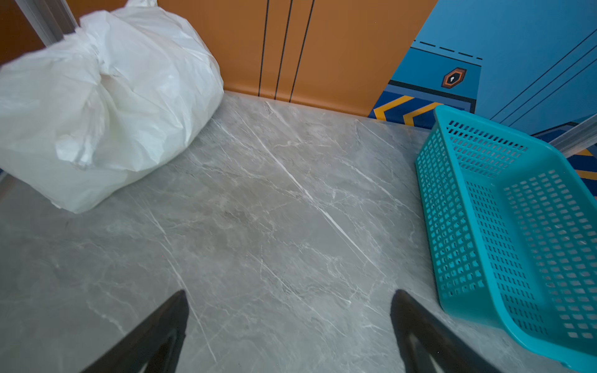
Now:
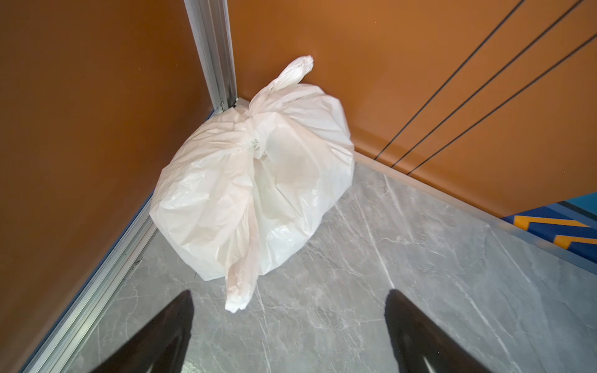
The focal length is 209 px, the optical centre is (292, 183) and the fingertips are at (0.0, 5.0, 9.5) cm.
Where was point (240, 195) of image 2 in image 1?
[78, 86]
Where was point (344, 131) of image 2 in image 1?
[197, 41]
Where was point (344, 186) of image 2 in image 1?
[208, 84]
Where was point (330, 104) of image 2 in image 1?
[177, 20]
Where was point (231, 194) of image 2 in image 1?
[64, 85]
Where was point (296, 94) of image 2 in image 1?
[135, 10]
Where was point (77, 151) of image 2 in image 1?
out of view
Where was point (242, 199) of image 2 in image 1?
[81, 90]
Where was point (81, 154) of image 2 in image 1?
out of view
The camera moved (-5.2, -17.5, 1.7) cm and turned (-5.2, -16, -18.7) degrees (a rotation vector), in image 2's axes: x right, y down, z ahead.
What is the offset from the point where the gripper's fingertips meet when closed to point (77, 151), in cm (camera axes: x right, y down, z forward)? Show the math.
In image 1: out of view, so can't triangulate
Depth ~ 21.1 cm
Right of the camera ~ -21.7 cm
Down from the camera ~ -3.0 cm
Offset = (right, down, depth) - fingertips = (-21.7, -3.0, 21.1) - (0.0, 5.0, 9.5) = (-21.7, -8.0, 11.6) cm
Would closing now pinch that exact spot? no
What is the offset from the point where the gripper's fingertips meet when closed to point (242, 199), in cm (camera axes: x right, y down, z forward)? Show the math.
In image 1: (81, 90)
Lens distortion: small
Without the rotation = (81, 90) rotated by (5.2, 16, 18.7) degrees = (202, 39)
Parallax in y = 39 - 199 = -160 px
Pixels from centre = 39 - 183 = -144 px
Depth = (focal length * move down - pixels from centre * move ahead) / parallax = (209 * (-17.5) - (-144) * 1.7) / (-160) = (-3657.5 - (-244.8)) / (-160) = -3412.7 / (-160) = 21.3 cm
Right of the camera = (x - centre x) * depth / focal length = (242 - 292) * 21.3 / 209 = -5.1 cm
Down from the camera = (y - centre y) * depth / focal length = (199 - 183) * 21.3 / 209 = 1.6 cm
Offset = (right, down, depth) - fingertips = (-5.1, 1.6, 21.3) - (0.0, 5.0, 9.5) = (-5.1, -3.4, 11.8) cm
Would closing now pinch that exact spot? no
